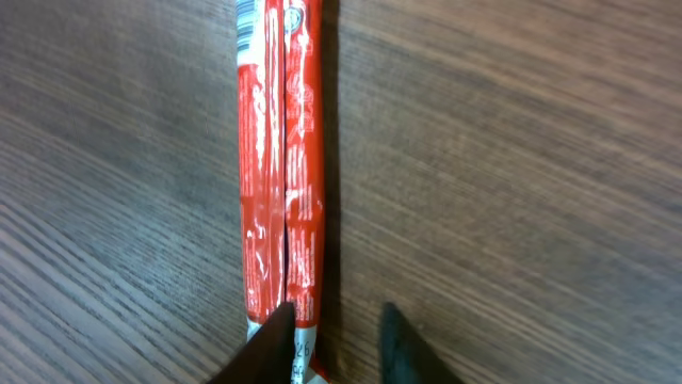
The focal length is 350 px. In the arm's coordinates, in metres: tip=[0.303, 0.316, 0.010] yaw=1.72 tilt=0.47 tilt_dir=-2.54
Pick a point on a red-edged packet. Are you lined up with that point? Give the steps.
Red-edged packet: pixel (278, 22)
Where the gripper would land: (350, 295)
Offset right in the image: about -0.020 m
Offset up in the image: about 0.086 m
Image right, in the arm's axes = (cos(yaw), sin(yaw)) = (cos(1.72), sin(1.72)) = (-0.149, 0.989)
Image up, in the arm's axes = (-sin(yaw), cos(yaw)) = (-0.989, -0.149)
Move = offset right * image right + offset up * image up = -0.020 * (-0.149, 0.989) + 0.086 * (-0.989, -0.149) = (-0.082, -0.033) m
Target = tip + move = (0.303, 0.316) + (-0.082, -0.033) = (0.221, 0.283) m
Length of the move = sqrt((-0.082)^2 + (-0.033)^2) = 0.088 m
Lined up (within 0.02 m)? 0.088 >= 0.02, so no
